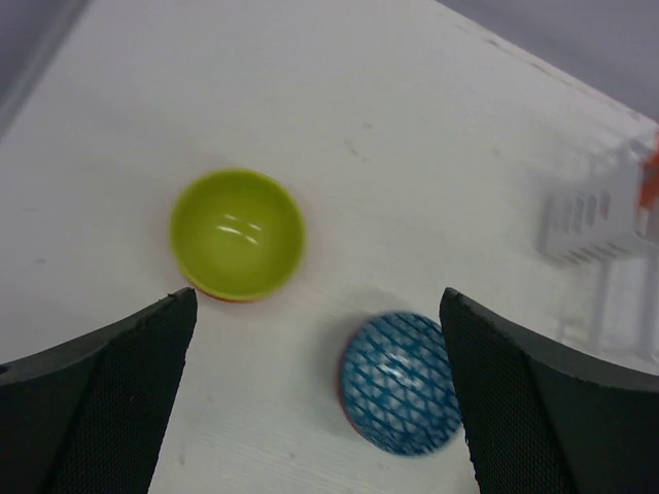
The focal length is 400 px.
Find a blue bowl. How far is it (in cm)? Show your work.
Location: (396, 393)
Opposite edges: (380, 315), (411, 455)
Span in the image = sqrt((411 - 380)^2 + (455 - 315)^2) = 143 px
Actual span ≈ 11.6 cm
Depth = focal length * actual span / span in the image = 400 * 11.6 / 143 = 32.4 cm
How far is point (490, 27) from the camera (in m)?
0.530
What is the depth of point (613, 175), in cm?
40.6
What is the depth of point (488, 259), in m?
0.456
